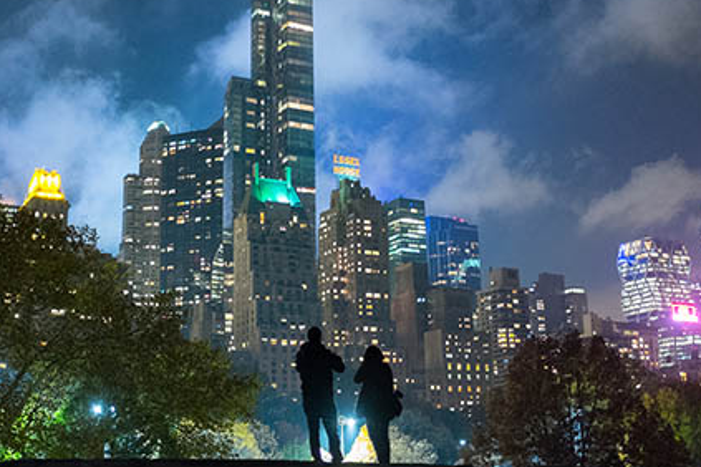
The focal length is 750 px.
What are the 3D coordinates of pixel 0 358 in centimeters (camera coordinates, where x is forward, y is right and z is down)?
(3326, -1575, 564)

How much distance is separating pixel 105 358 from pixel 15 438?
439cm

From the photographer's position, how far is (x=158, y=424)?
30791 mm

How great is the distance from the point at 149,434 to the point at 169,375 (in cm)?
251

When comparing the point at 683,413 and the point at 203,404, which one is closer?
the point at 203,404

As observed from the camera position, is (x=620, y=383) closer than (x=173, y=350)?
No

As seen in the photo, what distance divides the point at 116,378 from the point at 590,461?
81.2 ft

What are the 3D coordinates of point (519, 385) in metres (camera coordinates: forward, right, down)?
(42.32, 9.24, 8.32)

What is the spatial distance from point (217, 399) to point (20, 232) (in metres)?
10.7

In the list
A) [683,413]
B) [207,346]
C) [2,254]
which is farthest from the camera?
[683,413]

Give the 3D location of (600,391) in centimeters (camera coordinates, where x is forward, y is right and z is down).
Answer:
(4195, 1349, 855)

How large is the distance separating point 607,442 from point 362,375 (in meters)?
28.9

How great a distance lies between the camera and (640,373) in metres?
53.1

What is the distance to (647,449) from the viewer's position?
40211 mm

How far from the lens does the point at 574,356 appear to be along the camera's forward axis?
4313cm

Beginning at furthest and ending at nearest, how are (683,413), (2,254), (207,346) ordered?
(683,413)
(207,346)
(2,254)

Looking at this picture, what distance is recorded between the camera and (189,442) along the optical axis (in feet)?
105

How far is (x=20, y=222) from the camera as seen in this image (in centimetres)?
3032

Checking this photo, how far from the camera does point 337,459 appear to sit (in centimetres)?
1532

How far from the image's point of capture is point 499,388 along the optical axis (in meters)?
50.4

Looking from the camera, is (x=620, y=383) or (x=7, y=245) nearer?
(x=7, y=245)

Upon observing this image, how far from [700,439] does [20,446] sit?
52.9 metres

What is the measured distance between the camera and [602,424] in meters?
41.6
